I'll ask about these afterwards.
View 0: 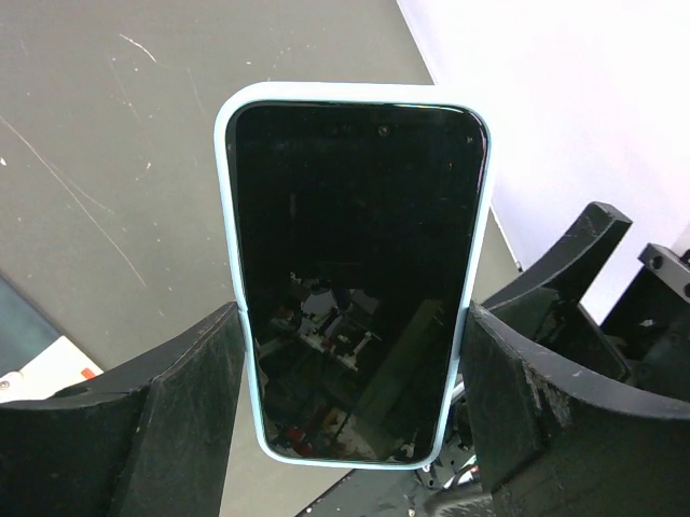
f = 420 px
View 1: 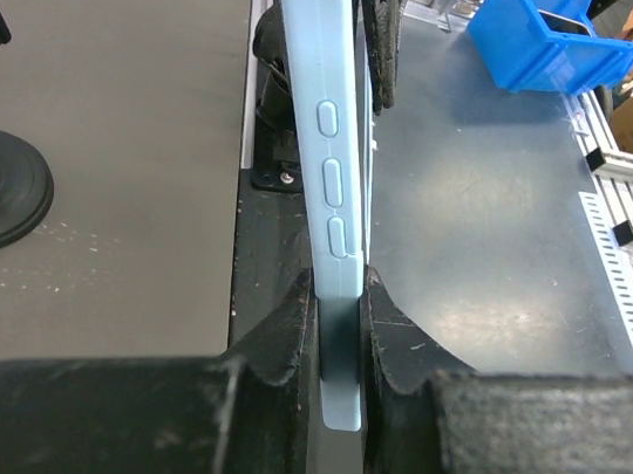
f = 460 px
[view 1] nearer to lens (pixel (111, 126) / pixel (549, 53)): pixel (111, 126)
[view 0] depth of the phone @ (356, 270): 13 centimeters
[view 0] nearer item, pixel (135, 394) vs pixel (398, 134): pixel (135, 394)
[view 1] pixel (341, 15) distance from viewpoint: 8 centimeters
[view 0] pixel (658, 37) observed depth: 51 centimeters
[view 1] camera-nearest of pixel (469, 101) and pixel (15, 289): pixel (15, 289)
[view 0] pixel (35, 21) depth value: 39 centimeters
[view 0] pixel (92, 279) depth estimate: 37 centimeters
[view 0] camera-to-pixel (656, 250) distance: 19 centimeters
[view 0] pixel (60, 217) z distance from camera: 37 centimeters
